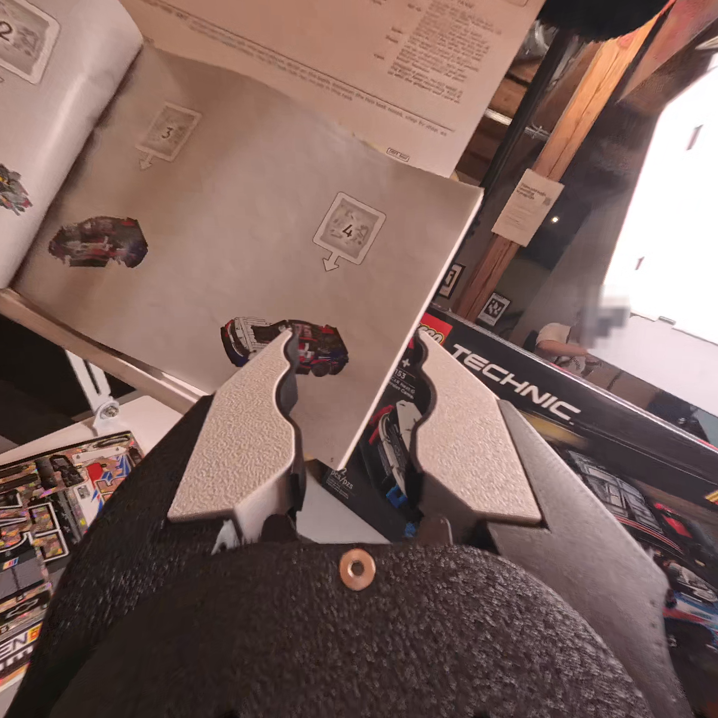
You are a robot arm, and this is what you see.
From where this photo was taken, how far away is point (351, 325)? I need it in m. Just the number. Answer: 0.188
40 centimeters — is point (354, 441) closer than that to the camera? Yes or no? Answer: yes
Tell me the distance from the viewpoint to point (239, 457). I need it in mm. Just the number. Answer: 73
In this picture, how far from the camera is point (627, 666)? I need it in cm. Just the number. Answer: 4.3
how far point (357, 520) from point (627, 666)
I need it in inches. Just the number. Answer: 14.0
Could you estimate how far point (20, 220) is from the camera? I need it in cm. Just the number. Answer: 18.5
